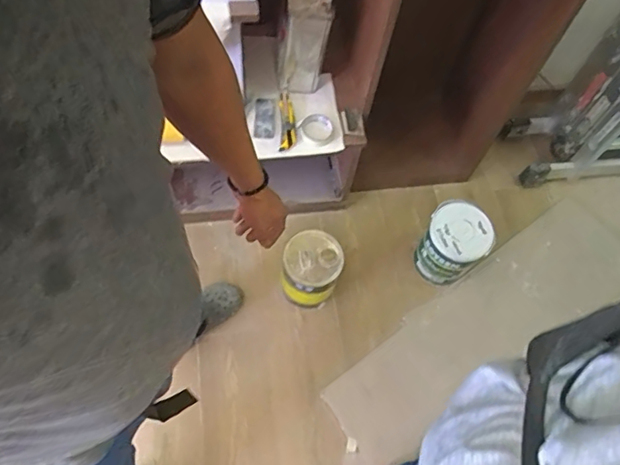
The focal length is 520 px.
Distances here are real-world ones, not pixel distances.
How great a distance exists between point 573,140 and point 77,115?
5.913ft

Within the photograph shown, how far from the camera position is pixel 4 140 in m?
0.226

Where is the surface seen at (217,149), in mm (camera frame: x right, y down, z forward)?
(-114, -103, 642)

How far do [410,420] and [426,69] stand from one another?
106.5 centimetres

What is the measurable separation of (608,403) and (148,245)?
0.411 m

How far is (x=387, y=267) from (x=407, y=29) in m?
0.758

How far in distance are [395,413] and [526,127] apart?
3.819 ft

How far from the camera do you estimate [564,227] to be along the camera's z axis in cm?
170.6

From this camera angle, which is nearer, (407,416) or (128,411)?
(128,411)

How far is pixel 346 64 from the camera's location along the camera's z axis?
1408 mm

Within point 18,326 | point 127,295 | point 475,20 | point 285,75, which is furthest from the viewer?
point 475,20

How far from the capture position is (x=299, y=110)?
1340 millimetres

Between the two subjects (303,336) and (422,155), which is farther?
(422,155)

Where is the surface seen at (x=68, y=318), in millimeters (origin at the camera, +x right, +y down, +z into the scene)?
(-146, 52, 314)

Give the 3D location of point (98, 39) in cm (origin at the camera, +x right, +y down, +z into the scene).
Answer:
(-10.4, -9.5, 25.4)

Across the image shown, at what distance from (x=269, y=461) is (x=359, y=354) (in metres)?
0.377

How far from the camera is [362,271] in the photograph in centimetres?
162.8

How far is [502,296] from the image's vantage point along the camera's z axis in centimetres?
167.1

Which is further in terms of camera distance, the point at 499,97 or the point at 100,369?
the point at 499,97

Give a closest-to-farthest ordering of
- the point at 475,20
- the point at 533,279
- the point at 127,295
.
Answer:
the point at 127,295, the point at 475,20, the point at 533,279

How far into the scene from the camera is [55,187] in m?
0.260

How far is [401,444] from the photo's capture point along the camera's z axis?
1399mm

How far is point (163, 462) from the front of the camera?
1.365m
